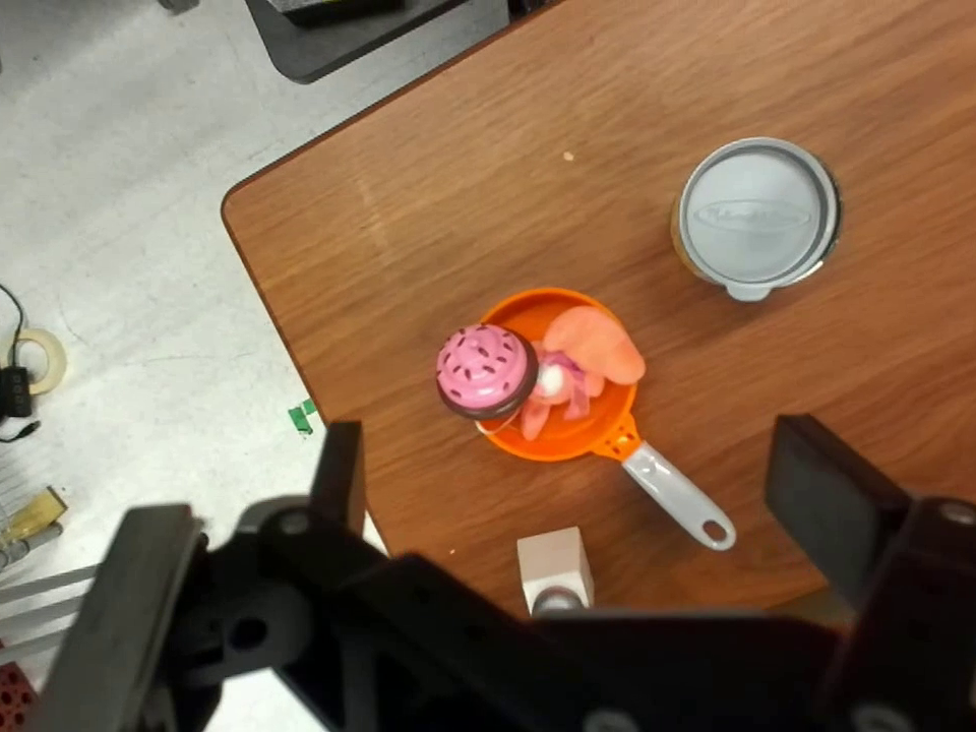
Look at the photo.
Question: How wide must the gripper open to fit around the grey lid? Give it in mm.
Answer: 69 millimetres

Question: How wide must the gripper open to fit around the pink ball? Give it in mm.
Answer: 47 millimetres

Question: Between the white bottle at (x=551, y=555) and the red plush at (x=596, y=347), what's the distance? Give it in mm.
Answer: 111 millimetres

